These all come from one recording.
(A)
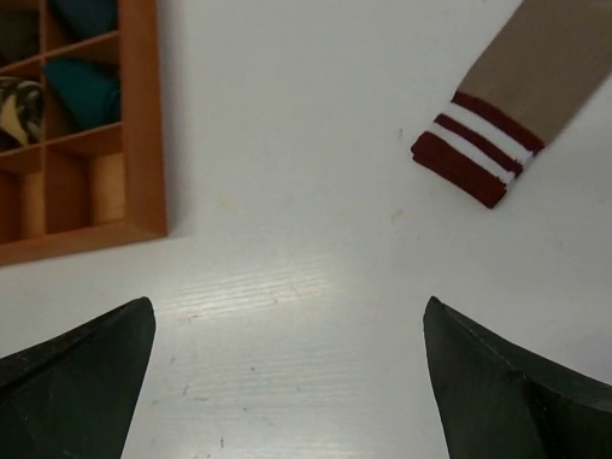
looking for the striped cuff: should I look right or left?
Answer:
right
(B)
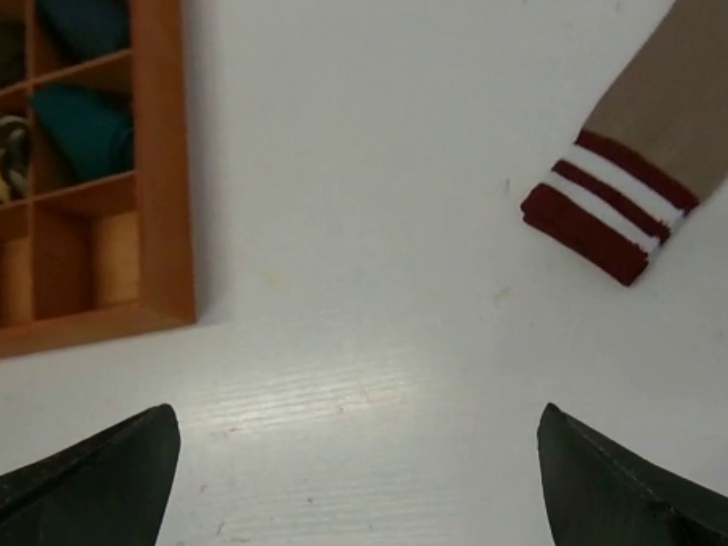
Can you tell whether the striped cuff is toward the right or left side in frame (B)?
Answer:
right
